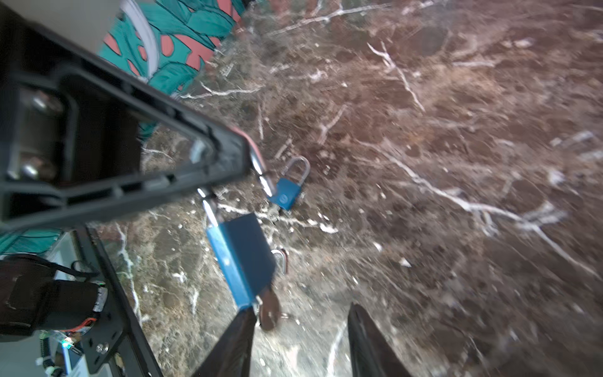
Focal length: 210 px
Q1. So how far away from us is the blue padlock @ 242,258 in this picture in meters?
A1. ~0.088 m

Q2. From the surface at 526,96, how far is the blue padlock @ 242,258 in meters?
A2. ~0.317 m

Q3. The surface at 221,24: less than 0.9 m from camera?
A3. yes

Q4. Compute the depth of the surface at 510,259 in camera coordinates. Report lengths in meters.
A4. ~0.175 m

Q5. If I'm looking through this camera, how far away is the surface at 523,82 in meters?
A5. ~0.227 m

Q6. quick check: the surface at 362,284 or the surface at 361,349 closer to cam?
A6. the surface at 361,349

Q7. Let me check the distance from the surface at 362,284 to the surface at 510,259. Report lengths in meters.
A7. ~0.122 m

